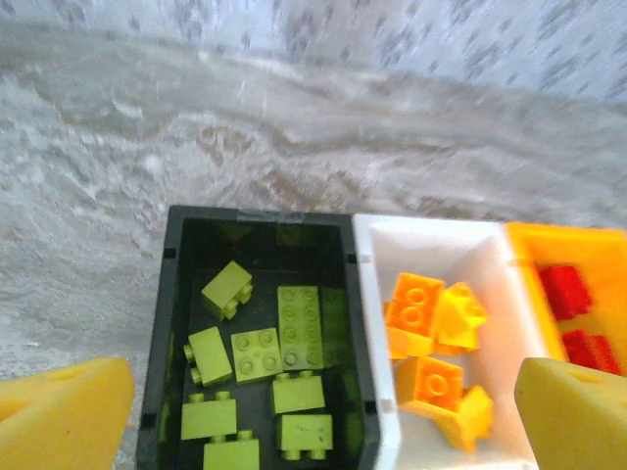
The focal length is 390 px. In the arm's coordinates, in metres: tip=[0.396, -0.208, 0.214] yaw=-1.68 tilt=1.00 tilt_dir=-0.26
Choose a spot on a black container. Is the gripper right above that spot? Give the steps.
Black container: at (284, 249)
Going straight down, the gripper lands at: (256, 433)
Gap right in the image ≈ 0.007 m
Gap up in the image ≈ 0.118 m
Image right, in the arm's axes = (cos(yaw), sin(yaw)) = (cos(-1.68), sin(-1.68)) = (-0.109, -0.994)
Image up, in the arm's axes = (-sin(yaw), cos(yaw)) = (0.994, -0.109)
Move = gap right × image right + gap up × image up = 0.007 × (-0.109, -0.994) + 0.118 × (0.994, -0.109) = (0.117, -0.020) m
New position = tip + move = (0.396, -0.208) + (0.117, -0.020) = (0.513, -0.228) m
Length of the move = √(0.117² + (-0.020)²) = 0.119 m
Lined up (within 0.02 m)? 0.119 ≥ 0.02, so no
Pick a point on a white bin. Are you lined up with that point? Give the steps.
White bin: at (452, 252)
Going straight down, the gripper lands at: (256, 433)
Gap right in the image ≈ 0.136 m
Gap up in the image ≈ 0.126 m
Image right, in the arm's axes = (cos(yaw), sin(yaw)) = (cos(-1.68), sin(-1.68)) = (-0.109, -0.994)
Image up, in the arm's axes = (-sin(yaw), cos(yaw)) = (0.994, -0.109)
Move = gap right × image right + gap up × image up = 0.136 × (-0.109, -0.994) + 0.126 × (0.994, -0.109) = (0.110, -0.149) m
New position = tip + move = (0.396, -0.208) + (0.110, -0.149) = (0.506, -0.357) m
Length of the move = √(0.110² + (-0.149)²) = 0.185 m
Lined up (within 0.02 m)? 0.185 ≥ 0.02, so no
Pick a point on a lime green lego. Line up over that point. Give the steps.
Lime green lego: at (229, 289)
Going straight down, the gripper lands at: (256, 433)
Gap right in the image ≈ -0.029 m
Gap up in the image ≈ 0.087 m
Image right, in the arm's axes = (cos(yaw), sin(yaw)) = (cos(-1.68), sin(-1.68)) = (-0.109, -0.994)
Image up, in the arm's axes = (-sin(yaw), cos(yaw)) = (0.994, -0.109)
Move = gap right × image right + gap up × image up = -0.029 × (-0.109, -0.994) + 0.087 × (0.994, -0.109) = (0.090, 0.019) m
New position = tip + move = (0.396, -0.208) + (0.090, 0.019) = (0.486, -0.189) m
Length of the move = √(0.090² + 0.019²) = 0.092 m
Lined up already (within 0.02 m)? 0.092 ≥ 0.02, so no
